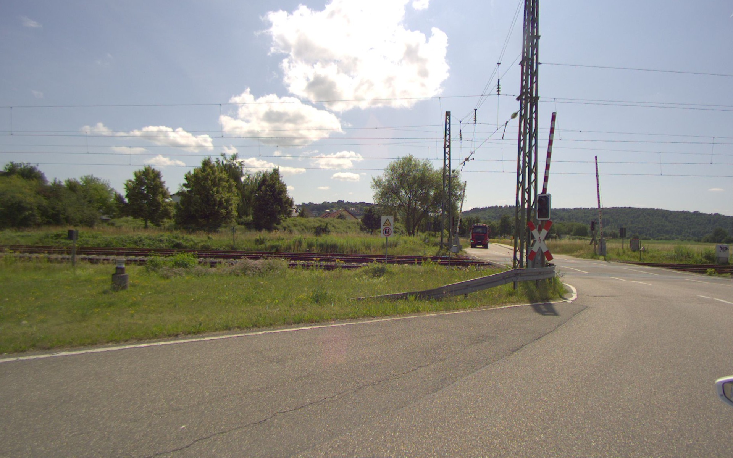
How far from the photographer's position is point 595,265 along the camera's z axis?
19717 mm

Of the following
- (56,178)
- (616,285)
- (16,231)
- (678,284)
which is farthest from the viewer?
(56,178)

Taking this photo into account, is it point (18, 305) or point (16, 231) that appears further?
point (16, 231)

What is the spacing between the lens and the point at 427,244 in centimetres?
3146

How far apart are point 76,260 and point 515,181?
17.5 metres

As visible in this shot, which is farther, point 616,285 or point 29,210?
point 29,210

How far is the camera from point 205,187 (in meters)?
40.1

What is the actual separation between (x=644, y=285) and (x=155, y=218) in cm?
4577

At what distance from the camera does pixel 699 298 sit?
9745 millimetres

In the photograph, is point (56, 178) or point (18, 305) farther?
point (56, 178)

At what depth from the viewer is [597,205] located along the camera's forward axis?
29.4 meters

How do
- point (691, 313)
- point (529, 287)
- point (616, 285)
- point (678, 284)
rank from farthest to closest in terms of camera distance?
1. point (678, 284)
2. point (616, 285)
3. point (529, 287)
4. point (691, 313)

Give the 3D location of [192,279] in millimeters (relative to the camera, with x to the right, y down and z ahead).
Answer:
(-5655, 1477, 12057)

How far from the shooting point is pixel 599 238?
29.3 meters

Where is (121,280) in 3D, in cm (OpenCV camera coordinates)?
(-652, 122, 987)

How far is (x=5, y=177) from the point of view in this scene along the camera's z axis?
4330 cm

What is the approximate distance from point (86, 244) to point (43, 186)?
76.9ft

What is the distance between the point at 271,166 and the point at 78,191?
2299 cm

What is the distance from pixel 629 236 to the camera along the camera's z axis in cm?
3084

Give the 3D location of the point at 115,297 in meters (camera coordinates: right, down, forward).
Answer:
(-5.31, 1.33, 7.86)

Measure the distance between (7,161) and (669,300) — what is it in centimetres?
6715

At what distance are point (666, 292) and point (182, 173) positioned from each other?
42.3 m

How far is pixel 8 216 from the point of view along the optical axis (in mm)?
37500
